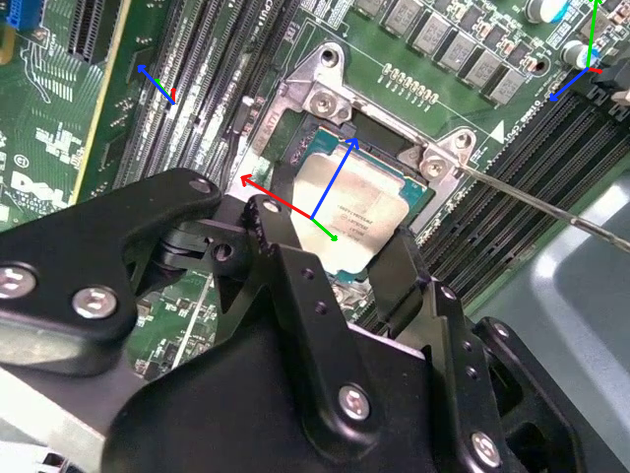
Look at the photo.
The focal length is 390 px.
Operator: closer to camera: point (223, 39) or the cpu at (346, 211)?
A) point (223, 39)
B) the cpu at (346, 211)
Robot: A
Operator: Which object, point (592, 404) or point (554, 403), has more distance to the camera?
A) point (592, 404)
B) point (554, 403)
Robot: A
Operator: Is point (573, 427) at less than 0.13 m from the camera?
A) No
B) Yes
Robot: B
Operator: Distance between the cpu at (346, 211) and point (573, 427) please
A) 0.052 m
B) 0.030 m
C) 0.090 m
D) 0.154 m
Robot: C
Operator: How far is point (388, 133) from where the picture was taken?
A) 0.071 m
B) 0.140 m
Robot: B
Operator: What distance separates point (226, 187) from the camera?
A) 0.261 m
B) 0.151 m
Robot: B
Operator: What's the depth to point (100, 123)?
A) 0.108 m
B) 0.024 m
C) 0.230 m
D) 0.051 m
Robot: A
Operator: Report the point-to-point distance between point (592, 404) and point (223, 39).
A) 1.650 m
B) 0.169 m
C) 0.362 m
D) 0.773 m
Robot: B
